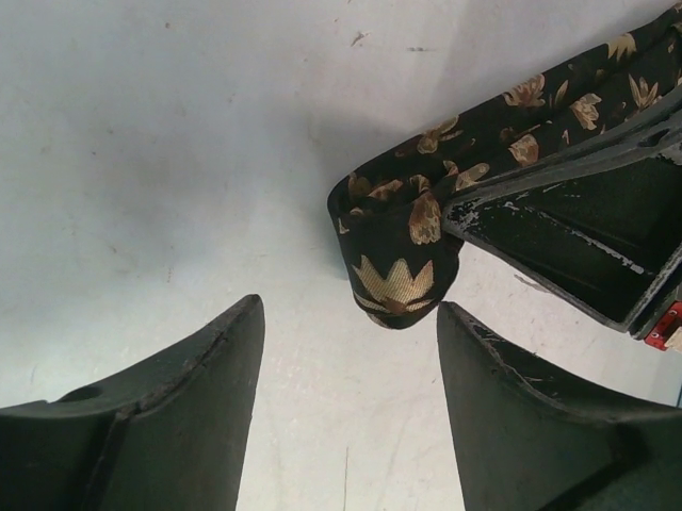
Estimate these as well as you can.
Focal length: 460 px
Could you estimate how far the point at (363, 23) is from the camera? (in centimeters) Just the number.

18.1

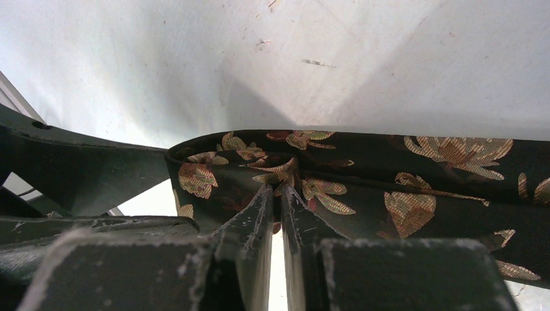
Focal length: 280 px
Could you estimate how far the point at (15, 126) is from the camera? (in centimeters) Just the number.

14.5

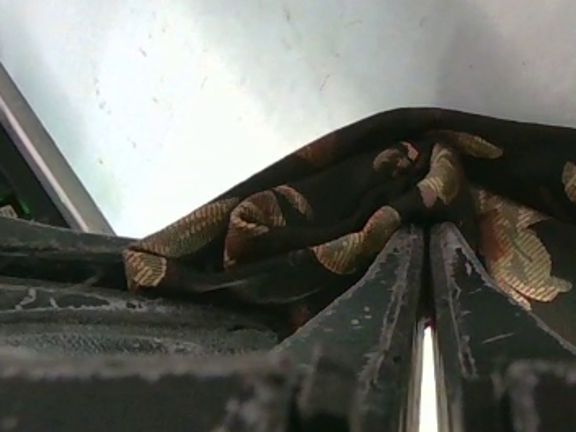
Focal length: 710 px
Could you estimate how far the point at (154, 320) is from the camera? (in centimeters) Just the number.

12.5

